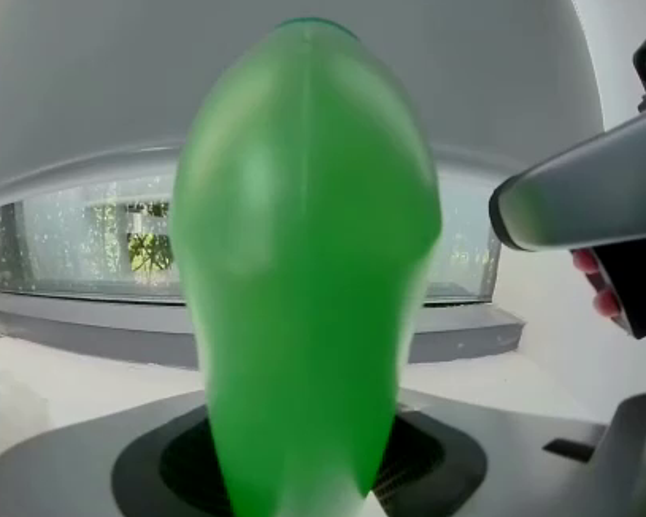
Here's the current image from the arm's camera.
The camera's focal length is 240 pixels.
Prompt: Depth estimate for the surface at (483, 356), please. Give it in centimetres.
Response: The camera is 26.8 cm from the surface at (483, 356).

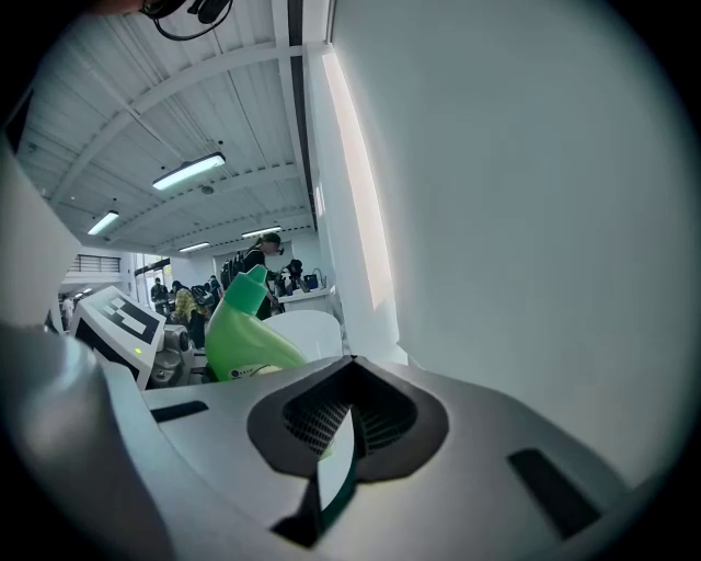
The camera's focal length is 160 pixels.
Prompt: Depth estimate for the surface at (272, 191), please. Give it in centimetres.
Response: The camera is 291.3 cm from the surface at (272, 191).

